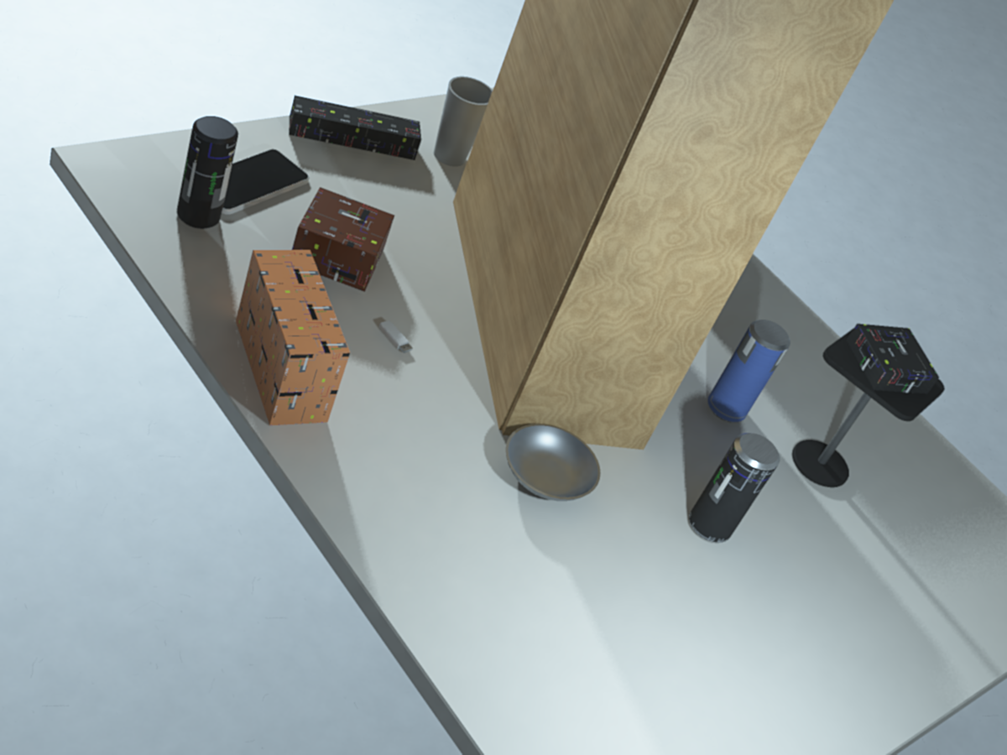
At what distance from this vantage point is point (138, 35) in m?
3.41

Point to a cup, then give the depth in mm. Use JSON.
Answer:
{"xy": [461, 119], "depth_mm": 1847}

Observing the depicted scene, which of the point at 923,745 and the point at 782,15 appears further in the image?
the point at 923,745

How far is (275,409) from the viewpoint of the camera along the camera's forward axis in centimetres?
143.2

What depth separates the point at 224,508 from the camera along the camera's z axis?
7.967 ft

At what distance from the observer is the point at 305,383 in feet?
4.65

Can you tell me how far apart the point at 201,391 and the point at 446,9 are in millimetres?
1831

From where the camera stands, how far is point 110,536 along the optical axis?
2310 millimetres

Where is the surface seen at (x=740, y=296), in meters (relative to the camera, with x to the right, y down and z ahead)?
(0.331, -0.113, 1.898)

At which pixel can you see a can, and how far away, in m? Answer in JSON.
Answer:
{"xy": [733, 487], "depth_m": 1.468}

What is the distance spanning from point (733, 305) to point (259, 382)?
2.347 feet

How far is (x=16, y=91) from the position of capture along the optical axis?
309.9cm

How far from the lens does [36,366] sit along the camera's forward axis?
2.53 metres

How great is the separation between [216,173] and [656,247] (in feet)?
1.78

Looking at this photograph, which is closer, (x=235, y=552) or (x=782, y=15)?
(x=782, y=15)

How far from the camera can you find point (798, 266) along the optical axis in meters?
3.60

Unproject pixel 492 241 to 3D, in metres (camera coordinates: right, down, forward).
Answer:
(-0.014, -0.167, 1.658)

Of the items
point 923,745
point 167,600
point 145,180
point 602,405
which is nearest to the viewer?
point 602,405

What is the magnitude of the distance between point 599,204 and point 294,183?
556 millimetres
